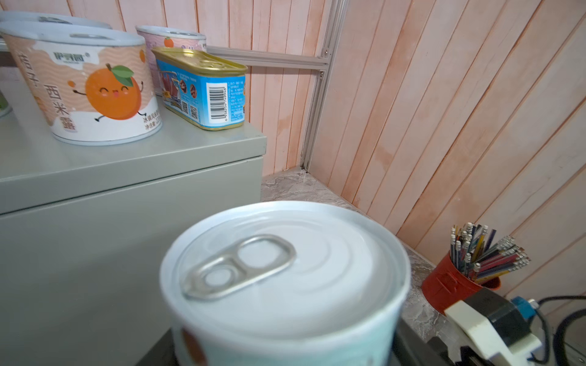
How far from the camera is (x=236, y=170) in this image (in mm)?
207

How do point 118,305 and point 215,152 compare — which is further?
point 118,305

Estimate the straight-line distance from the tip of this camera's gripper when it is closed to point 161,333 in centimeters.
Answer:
27.4

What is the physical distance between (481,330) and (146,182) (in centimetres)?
29.6

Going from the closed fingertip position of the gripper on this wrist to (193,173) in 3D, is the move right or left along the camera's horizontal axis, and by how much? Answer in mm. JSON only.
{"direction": "left", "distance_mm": 82}

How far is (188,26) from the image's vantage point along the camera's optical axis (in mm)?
446

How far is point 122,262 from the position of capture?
183mm

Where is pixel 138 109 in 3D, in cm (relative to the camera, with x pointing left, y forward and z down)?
(11.4, 15.7, -5.6)

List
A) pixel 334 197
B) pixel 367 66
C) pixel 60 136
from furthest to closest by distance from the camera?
pixel 334 197
pixel 367 66
pixel 60 136

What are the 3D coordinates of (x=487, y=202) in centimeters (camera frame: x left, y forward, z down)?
(-50.6, 51.8, 3.3)

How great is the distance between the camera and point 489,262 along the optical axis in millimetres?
409

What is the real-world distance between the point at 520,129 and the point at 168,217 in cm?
68.2

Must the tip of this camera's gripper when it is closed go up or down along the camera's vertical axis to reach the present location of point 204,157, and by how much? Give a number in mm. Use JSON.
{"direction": "up", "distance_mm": 76}

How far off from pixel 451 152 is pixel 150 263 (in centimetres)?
68.2

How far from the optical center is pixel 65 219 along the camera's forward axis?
14.0 cm

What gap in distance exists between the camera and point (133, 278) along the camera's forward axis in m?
0.198

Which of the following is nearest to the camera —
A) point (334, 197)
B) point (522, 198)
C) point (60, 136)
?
point (60, 136)

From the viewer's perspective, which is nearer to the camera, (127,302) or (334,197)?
(127,302)

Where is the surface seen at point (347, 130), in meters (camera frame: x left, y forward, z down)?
(-0.220, 0.745, -0.198)

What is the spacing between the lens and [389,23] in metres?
0.559

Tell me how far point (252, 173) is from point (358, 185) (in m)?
0.633

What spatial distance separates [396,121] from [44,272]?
0.733 m

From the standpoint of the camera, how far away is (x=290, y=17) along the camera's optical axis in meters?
0.575

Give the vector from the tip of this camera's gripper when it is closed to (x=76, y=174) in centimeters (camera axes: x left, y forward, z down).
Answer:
(13.4, 3.7, -6.0)

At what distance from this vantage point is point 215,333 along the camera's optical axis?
44mm

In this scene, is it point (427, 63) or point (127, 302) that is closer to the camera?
point (127, 302)

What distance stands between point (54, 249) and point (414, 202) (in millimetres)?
756
